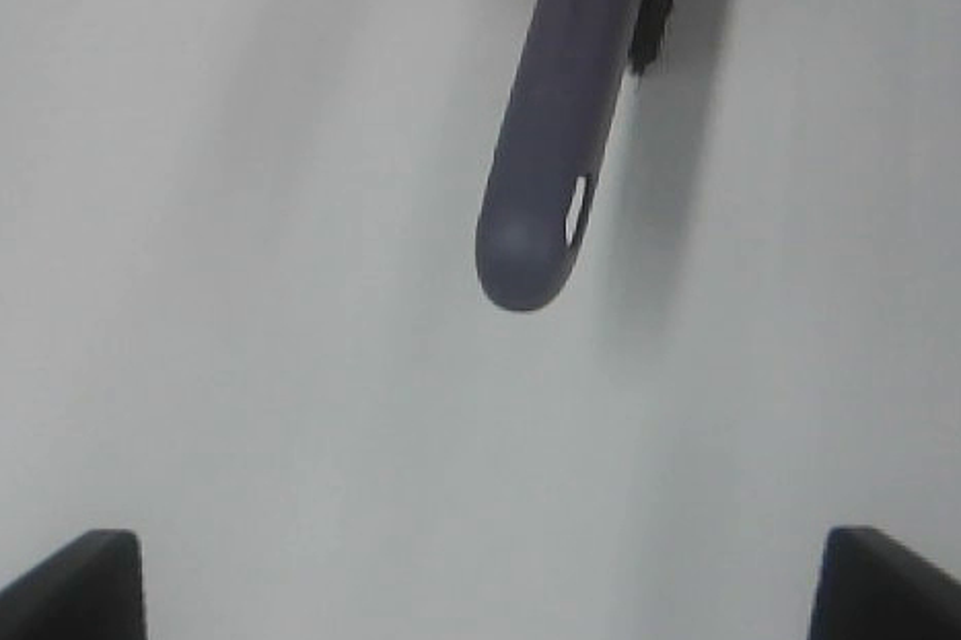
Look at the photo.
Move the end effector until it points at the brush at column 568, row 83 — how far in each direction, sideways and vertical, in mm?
right: 28 mm; up: 37 mm

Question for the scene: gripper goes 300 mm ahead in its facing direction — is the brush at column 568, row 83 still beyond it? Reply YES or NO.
NO

